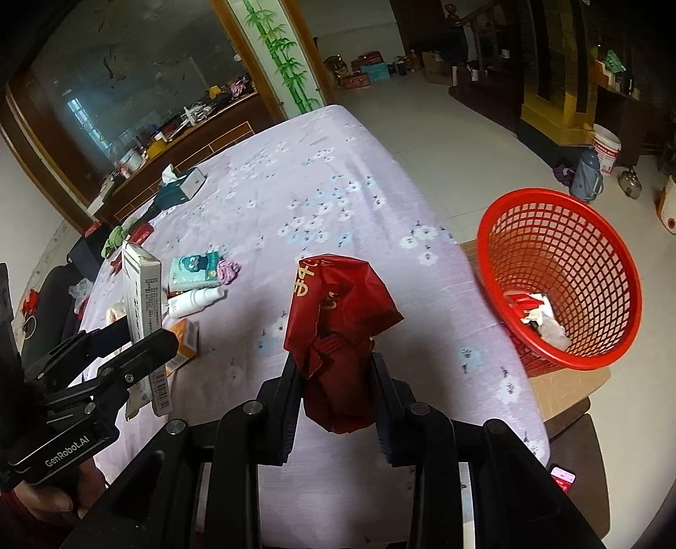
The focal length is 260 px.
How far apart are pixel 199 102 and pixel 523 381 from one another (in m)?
1.421

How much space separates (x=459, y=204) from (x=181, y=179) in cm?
132.6

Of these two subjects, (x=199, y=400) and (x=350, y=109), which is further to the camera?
(x=350, y=109)

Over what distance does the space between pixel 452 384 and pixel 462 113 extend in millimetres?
2699

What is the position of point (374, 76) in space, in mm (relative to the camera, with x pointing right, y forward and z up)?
(636, 2968, 3347)

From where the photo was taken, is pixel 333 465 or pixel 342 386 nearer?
pixel 342 386

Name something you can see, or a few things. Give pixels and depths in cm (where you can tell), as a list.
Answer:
- lilac flowered tablecloth [296, 190]: 39.9 cm
- crumpled dark red wrapper [334, 321]: 10.6 cm
- red mesh basket [562, 275]
- cardboard box [566, 389]

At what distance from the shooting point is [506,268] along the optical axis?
305mm

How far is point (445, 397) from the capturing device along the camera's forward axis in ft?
0.567

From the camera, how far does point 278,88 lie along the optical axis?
94.1 cm

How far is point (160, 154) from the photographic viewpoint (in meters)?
0.892

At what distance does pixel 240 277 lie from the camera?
0.328 meters

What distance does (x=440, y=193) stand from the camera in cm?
134.9

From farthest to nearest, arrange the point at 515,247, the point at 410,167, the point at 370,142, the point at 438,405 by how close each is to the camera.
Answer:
the point at 410,167 > the point at 370,142 > the point at 515,247 > the point at 438,405

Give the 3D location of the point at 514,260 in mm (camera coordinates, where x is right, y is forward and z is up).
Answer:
(251, 294, 42)

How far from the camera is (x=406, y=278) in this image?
242 mm

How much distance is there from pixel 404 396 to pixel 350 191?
320 mm

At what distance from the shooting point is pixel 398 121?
200.0 cm
